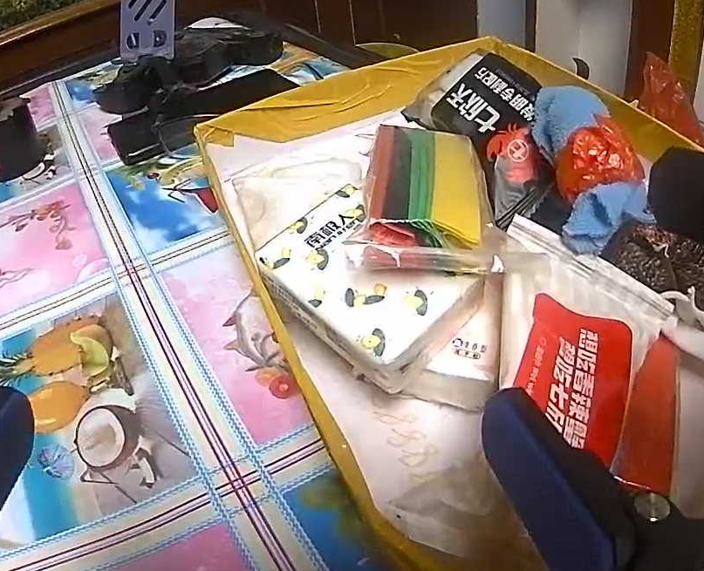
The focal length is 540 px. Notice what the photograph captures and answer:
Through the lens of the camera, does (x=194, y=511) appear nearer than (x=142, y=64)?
Yes

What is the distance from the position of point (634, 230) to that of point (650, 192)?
0.090 m

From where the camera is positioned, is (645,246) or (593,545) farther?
(645,246)

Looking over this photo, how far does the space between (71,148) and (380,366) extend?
379 millimetres

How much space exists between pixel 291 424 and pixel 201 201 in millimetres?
179

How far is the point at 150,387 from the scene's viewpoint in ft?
0.734

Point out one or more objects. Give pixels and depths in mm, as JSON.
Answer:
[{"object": "lemon-print tissue pack", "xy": [366, 293], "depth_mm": 187}, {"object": "fruit-print tablecloth", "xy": [104, 258], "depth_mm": 292}]

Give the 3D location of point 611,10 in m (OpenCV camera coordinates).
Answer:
(0.713, -0.682, 1.158)

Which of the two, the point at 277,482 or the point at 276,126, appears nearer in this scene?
the point at 277,482

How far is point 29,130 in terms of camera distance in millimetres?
380

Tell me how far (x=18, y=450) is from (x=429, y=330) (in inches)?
5.14

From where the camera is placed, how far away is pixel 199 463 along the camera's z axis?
196 millimetres

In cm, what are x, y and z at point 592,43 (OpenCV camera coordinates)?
(68.6, -62.9, 125.6)

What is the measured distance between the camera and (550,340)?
6.64 inches

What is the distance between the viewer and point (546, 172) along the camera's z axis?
0.224 meters

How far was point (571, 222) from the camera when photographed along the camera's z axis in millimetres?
189

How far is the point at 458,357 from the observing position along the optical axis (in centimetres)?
19.4

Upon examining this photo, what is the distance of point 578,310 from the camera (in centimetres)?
18.5
